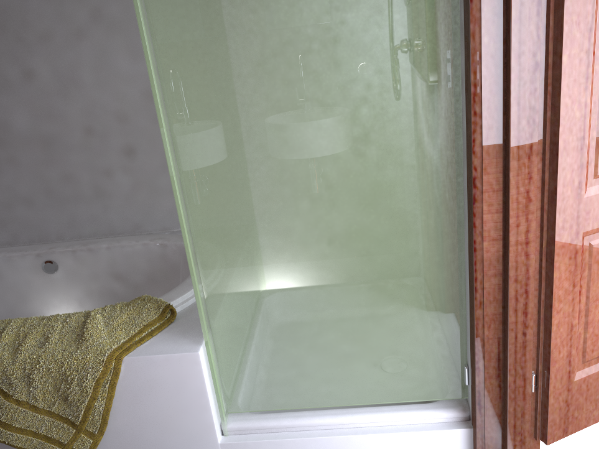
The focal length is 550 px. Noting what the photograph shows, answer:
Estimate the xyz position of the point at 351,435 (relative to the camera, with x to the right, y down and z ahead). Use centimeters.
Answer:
(15, 63, 164)

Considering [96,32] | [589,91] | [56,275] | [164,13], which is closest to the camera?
[589,91]

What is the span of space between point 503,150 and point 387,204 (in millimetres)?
318

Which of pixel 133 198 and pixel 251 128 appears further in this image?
pixel 133 198

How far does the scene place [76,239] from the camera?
103 inches

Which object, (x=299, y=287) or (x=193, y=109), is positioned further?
(x=299, y=287)

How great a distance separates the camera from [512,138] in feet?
4.05

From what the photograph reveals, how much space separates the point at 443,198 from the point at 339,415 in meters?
0.74

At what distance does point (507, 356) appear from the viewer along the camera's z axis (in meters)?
1.43

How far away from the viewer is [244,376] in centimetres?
166

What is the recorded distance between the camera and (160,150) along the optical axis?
245 cm

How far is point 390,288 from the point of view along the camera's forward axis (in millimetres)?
1525

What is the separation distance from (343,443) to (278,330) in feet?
1.31

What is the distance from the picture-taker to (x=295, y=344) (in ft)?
5.28

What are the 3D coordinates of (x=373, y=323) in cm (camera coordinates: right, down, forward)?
(21, 28, 157)

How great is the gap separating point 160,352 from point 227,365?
0.20m

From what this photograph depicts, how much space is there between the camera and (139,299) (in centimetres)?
179

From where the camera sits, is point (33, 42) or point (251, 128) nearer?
point (251, 128)

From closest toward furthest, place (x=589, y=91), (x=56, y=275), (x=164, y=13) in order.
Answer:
(x=589, y=91) → (x=164, y=13) → (x=56, y=275)

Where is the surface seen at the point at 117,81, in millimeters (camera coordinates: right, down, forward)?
(-776, -611, 2354)

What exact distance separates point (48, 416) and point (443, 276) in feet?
3.99

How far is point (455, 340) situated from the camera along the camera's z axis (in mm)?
1570

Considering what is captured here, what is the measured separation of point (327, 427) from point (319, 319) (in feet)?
1.18
